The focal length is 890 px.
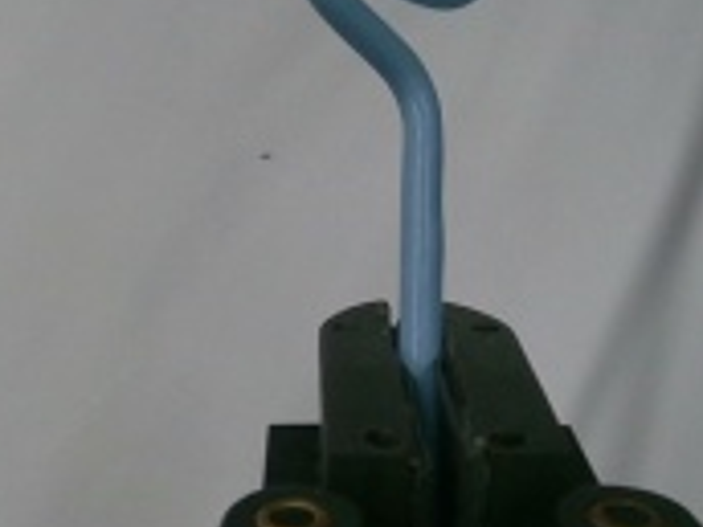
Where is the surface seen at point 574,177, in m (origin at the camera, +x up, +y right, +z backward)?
(0.020, 0.053, -0.216)

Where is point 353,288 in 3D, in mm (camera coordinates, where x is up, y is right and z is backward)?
(-6, 0, -213)

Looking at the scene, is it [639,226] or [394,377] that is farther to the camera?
[639,226]

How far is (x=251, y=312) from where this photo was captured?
21.5 cm

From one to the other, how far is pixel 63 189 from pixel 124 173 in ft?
0.057

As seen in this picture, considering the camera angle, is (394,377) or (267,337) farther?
(267,337)

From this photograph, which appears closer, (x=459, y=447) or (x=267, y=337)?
(x=459, y=447)

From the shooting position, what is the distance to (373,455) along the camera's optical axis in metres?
0.079

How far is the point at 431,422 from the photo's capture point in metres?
0.095

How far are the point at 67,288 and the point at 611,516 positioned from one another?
0.179m

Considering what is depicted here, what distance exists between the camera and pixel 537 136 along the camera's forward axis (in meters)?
0.221

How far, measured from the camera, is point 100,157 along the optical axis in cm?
23.8

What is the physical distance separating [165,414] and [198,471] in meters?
0.016

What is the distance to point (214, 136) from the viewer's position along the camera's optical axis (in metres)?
0.235

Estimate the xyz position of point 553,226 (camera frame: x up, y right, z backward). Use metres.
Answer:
(0.008, 0.047, -0.212)

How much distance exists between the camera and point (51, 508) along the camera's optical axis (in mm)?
204

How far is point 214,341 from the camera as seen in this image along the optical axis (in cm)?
21.4

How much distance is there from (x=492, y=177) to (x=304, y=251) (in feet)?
0.161

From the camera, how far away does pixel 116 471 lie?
205mm

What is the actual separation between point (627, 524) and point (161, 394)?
6.07 inches

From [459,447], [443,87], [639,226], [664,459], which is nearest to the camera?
[459,447]

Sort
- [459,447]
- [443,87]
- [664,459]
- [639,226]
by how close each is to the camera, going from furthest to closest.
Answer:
[443,87]
[639,226]
[664,459]
[459,447]

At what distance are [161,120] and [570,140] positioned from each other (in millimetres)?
106
